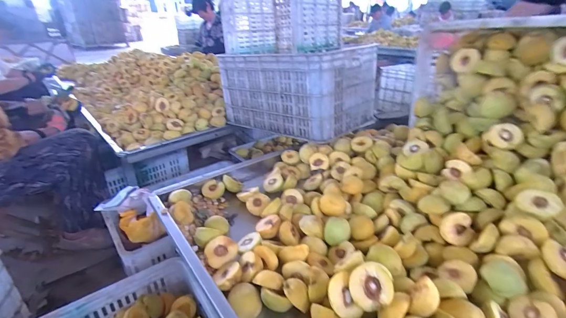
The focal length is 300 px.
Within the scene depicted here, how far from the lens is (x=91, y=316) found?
2.281ft

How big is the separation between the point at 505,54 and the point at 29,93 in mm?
2714

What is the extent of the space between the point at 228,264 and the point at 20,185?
37.47 inches

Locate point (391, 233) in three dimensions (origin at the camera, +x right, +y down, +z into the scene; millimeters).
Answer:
(223, 153, 609)

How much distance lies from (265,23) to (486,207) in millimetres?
1063

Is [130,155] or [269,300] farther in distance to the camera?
[130,155]

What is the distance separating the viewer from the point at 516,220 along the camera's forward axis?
513 mm

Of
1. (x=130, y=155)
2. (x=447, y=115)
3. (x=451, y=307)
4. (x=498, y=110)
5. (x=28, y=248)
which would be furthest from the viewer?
(x=28, y=248)

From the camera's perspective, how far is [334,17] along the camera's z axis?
3.278 ft

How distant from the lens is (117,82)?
2035 millimetres

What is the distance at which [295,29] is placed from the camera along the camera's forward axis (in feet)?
3.030

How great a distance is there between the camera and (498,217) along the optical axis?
21.77 inches

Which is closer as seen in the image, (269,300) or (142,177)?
(269,300)

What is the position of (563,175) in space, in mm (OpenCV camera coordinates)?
(516, 30, 543)

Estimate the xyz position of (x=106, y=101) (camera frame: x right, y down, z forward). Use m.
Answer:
(-1.085, -0.356, 1.815)

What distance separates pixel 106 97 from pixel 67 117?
2.063ft

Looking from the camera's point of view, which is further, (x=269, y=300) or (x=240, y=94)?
(x=240, y=94)

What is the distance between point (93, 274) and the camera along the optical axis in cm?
107.5

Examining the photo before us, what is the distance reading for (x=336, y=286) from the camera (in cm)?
45.2

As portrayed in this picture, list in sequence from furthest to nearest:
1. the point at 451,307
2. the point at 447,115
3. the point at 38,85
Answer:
the point at 38,85 > the point at 447,115 > the point at 451,307

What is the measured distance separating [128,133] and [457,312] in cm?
121.5

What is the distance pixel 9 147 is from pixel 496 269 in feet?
4.537

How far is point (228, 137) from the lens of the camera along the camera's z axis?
5.536 feet
